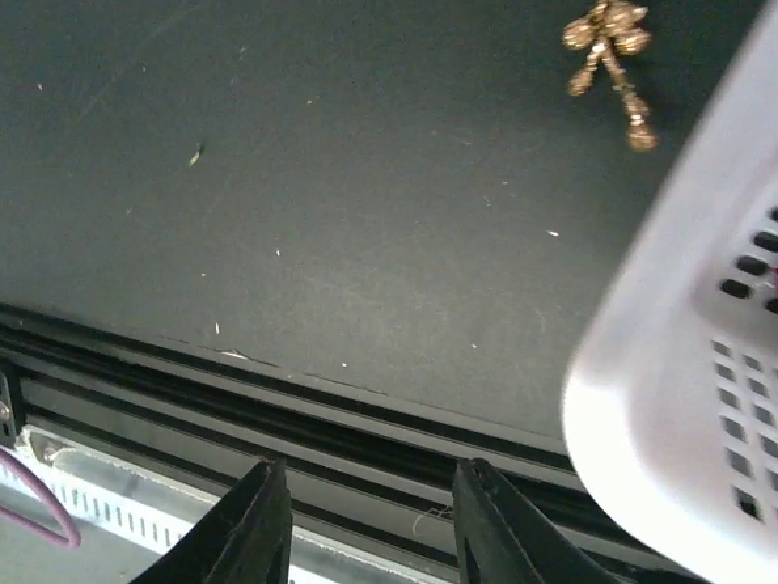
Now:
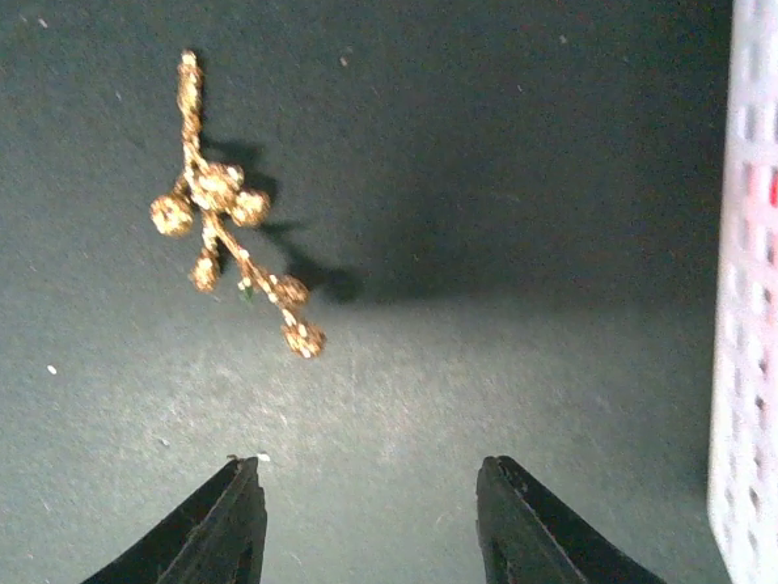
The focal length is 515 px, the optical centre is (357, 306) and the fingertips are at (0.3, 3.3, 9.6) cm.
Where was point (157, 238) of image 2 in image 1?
[553, 52]
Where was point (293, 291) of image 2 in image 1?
[645, 107]
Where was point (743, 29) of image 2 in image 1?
out of view
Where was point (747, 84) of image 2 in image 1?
out of view
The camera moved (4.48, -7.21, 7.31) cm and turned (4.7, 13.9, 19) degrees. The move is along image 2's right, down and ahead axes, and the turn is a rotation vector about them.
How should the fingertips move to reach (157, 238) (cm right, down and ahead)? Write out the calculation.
Match in image 1: (553, 52)
Lens distortion: small
Without the rotation = (553, 52) rotated by (-4.7, -13.9, -19) degrees = (339, 85)
Disparity in x = 339 - 157 = 182 px
Pixels from centre = 339 - 357 = -18 px
Depth = (focal length * move right - pixels from centre * move ahead) / disparity = (515 * 4.48 - (-18) * 7.31) / 182 = (2307.2 - (-131.58)) / 182 = 2438.78 / 182 = 13.4 cm
Right of the camera = (x - centre x) * depth / focal length = (157 - 357) * 13.4 / 515 = -5.2 cm
Down from the camera = (y - centre y) * depth / focal length = (238 - 306) * 13.4 / 515 = -1.8 cm
Offset = (right, down, depth) - fingertips = (-5.2, -1.8, 13.4) - (0.3, 3.3, 9.6) = (-5.5, -5.1, 3.8) cm
Would the fingertips close on that exact spot? no
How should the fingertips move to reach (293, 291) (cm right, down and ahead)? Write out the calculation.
Match in image 1: (645, 107)
Lens distortion: small
Without the rotation = (645, 107) rotated by (-4.7, -13.9, -19) degrees = (431, 114)
Disparity in y = 114 - 291 = -177 px
Pixels from centre = 114 - 306 = -192 px
Depth = (focal length * move down - pixels from centre * move ahead) / disparity = (515 * (-7.21) - (-192) * 7.31) / (-177) = (-3713.15 - (-1403.52)) / (-177) = -2309.63 / (-177) = 13.0 cm
Right of the camera = (x - centre x) * depth / focal length = (293 - 357) * 13.0 / 515 = -1.6 cm
Down from the camera = (y - centre y) * depth / focal length = (291 - 306) * 13.0 / 515 = -0.4 cm
Offset = (right, down, depth) - fingertips = (-1.6, -0.4, 13.0) - (0.3, 3.3, 9.6) = (-1.9, -3.7, 3.4) cm
Would the fingertips close on that exact spot? no
